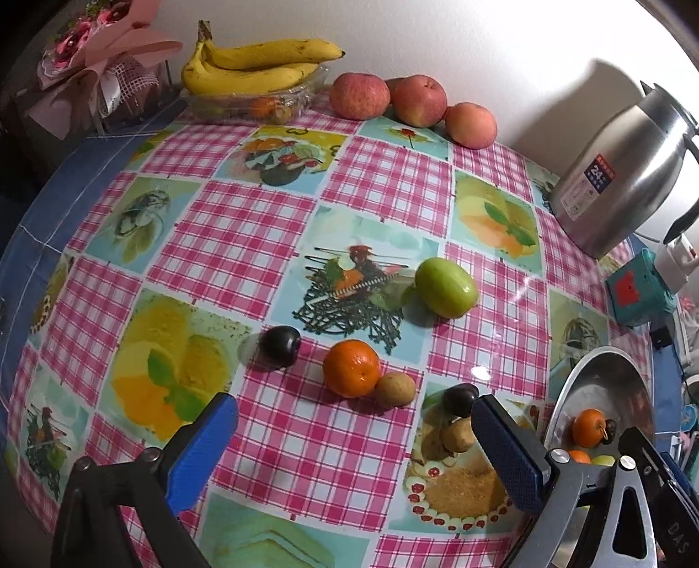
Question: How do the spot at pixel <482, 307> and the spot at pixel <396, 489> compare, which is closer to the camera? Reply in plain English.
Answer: The spot at pixel <396, 489>, I think.

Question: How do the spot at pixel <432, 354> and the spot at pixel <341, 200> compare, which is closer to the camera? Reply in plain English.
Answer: The spot at pixel <432, 354>, I think.

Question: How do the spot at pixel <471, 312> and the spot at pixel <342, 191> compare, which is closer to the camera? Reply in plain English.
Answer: The spot at pixel <471, 312>, I think.

